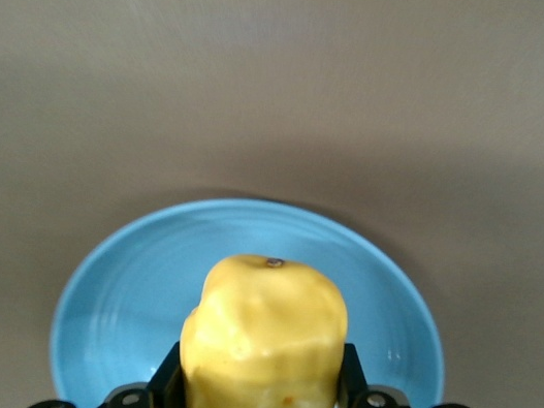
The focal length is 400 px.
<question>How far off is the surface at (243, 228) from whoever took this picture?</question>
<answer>19.1 cm</answer>
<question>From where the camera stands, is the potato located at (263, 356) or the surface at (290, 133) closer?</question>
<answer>the potato located at (263, 356)</answer>
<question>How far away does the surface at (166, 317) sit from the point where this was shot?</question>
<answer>21.2 cm</answer>
